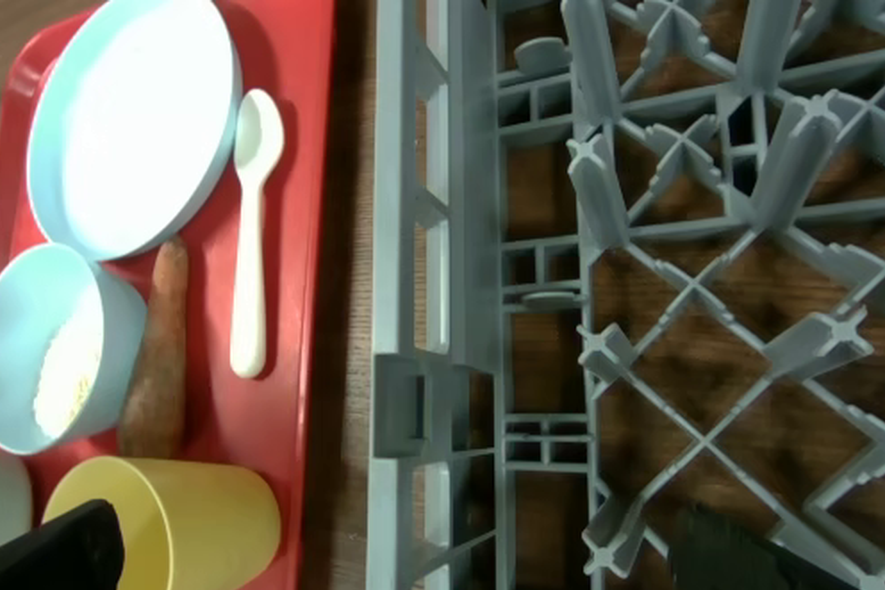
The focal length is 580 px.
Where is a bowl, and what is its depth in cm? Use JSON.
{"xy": [50, 282], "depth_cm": 35.5}
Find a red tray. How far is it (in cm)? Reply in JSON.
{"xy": [245, 412], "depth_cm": 30.6}
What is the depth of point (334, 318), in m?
0.295
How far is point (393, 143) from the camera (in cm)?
17.8
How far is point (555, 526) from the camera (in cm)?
22.9
